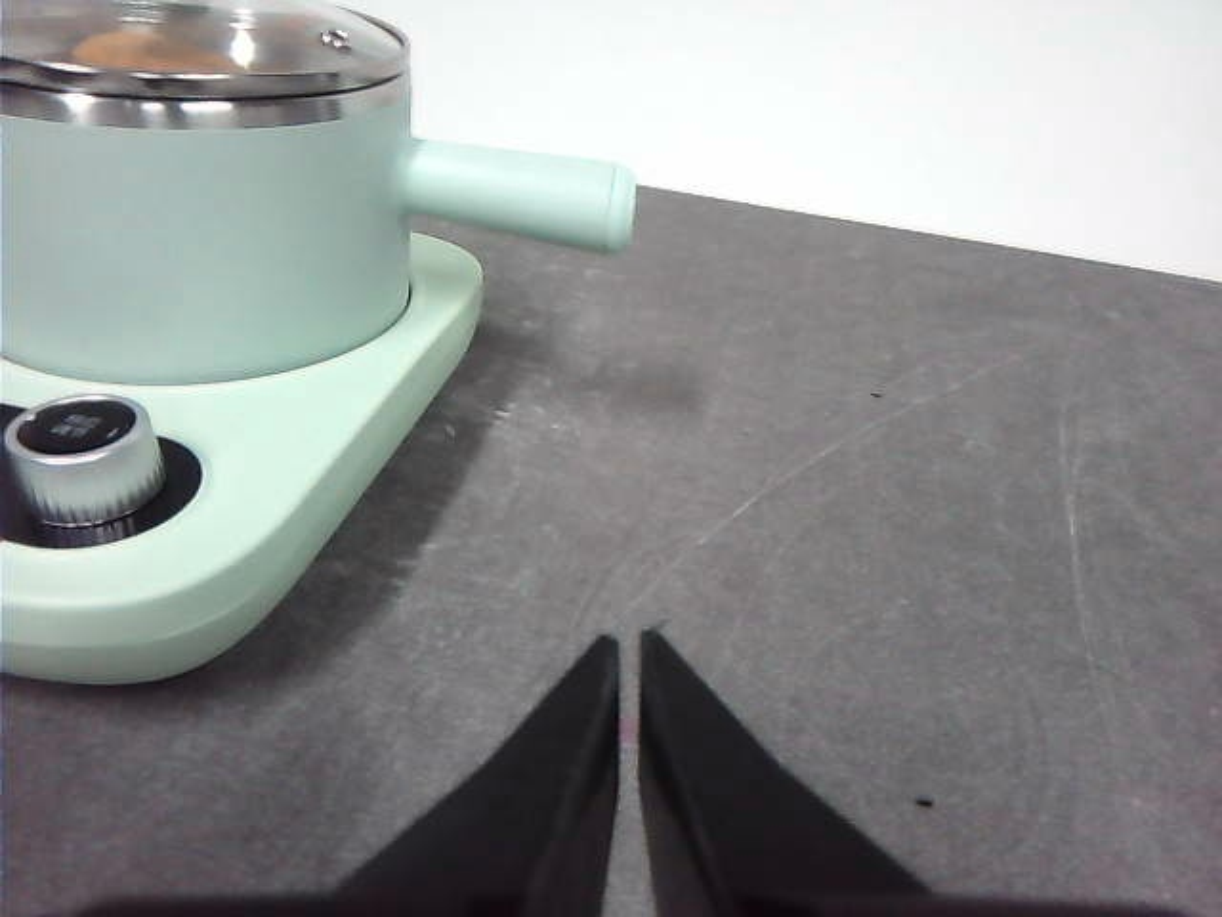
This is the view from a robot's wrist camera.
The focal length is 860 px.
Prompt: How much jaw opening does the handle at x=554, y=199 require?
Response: about 28 mm

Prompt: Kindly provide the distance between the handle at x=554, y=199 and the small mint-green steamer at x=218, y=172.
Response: about 106 mm

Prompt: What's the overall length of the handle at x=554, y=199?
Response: about 81 mm

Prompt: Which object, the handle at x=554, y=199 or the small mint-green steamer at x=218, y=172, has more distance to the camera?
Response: the handle

